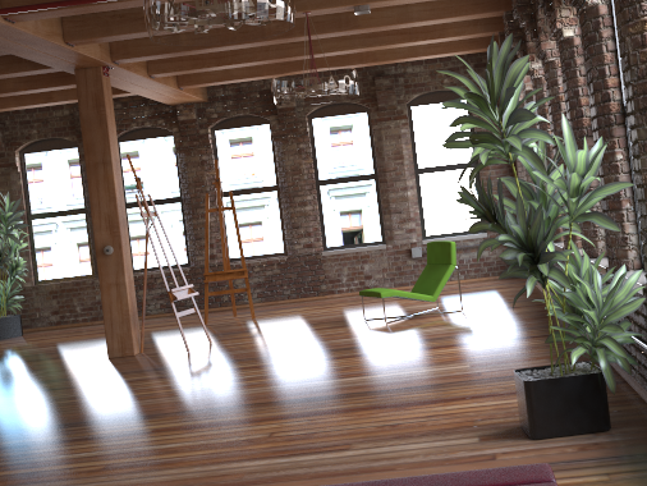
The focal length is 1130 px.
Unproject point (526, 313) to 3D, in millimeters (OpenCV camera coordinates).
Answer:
(2076, 726, 11534)

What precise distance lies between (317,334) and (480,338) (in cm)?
243

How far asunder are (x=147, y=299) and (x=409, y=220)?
13.4 ft

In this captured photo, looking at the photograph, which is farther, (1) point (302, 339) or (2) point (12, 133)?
(2) point (12, 133)

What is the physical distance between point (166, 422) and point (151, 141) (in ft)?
32.5

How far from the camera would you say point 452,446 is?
590cm

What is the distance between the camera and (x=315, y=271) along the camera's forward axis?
1678cm

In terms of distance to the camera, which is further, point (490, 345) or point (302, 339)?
point (302, 339)

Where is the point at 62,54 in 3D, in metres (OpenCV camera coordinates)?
(-2.51, -1.82, 11.01)

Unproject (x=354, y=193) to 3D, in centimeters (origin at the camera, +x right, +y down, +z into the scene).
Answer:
(47, -73, 1682)

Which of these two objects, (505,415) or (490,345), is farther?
(490,345)

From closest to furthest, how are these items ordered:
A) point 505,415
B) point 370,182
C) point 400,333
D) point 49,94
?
point 505,415 → point 400,333 → point 49,94 → point 370,182

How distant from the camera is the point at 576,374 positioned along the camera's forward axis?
232 inches

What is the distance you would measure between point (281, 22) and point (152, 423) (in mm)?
2982

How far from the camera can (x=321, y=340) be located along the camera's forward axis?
11.4m

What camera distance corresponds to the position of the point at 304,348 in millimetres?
10936

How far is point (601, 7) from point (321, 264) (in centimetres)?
1004

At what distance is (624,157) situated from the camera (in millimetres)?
7079

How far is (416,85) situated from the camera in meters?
16.5

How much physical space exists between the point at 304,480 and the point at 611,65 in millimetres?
3319

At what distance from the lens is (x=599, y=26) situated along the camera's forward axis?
7079 mm

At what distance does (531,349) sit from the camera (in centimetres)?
899

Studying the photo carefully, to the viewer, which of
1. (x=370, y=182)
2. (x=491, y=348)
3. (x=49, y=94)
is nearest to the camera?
(x=491, y=348)
